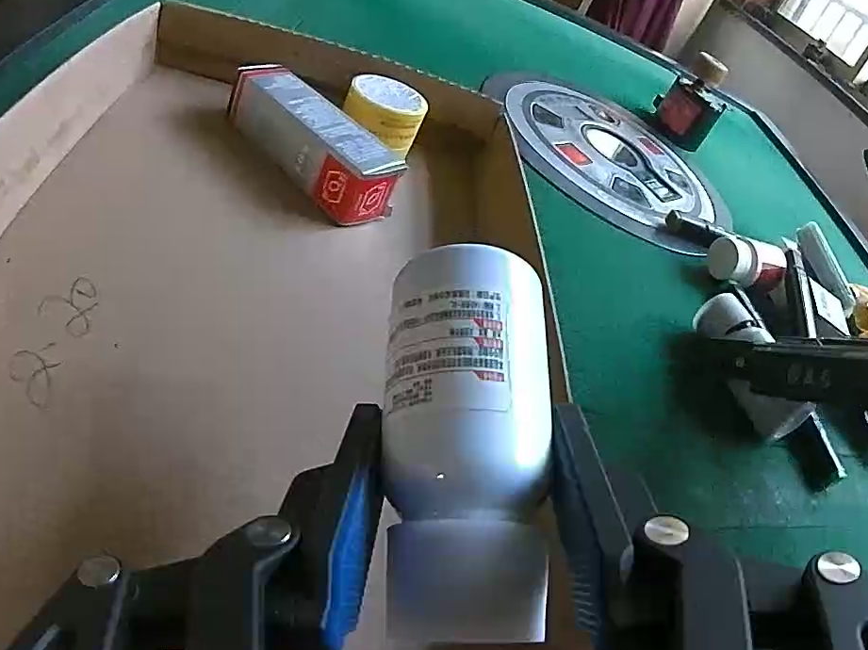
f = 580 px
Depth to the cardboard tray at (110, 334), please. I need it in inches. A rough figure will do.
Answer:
6in
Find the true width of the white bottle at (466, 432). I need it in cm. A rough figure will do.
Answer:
3cm
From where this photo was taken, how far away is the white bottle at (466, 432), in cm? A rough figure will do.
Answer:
9cm
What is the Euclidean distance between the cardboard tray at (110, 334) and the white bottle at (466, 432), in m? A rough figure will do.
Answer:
0.13m
